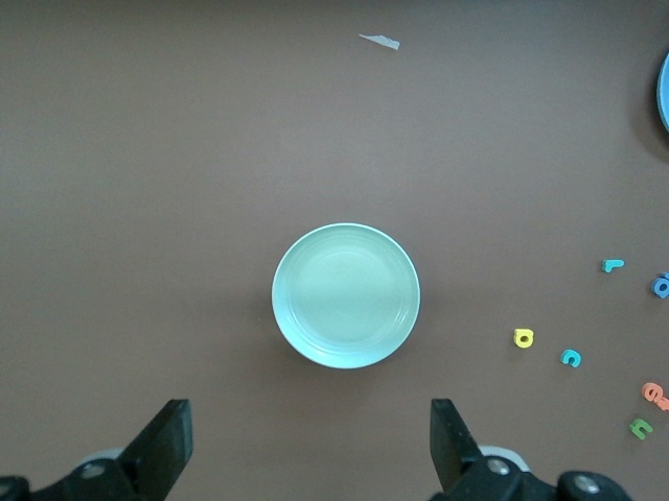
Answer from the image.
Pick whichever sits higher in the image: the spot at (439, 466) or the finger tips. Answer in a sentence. The finger tips are higher in the image.
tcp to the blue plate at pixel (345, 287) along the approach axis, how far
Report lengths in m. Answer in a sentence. Counting only the direction the gripper points, the blue plate at pixel (345, 287) is ahead of the jaw tips by 0.398 meters.
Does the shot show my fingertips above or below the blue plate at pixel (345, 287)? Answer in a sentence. In the shot, the fingertips are below the blue plate at pixel (345, 287).
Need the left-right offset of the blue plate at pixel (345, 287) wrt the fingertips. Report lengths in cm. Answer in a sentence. Measured left/right from the fingertips, the blue plate at pixel (345, 287) sits 2.0 centimeters right.
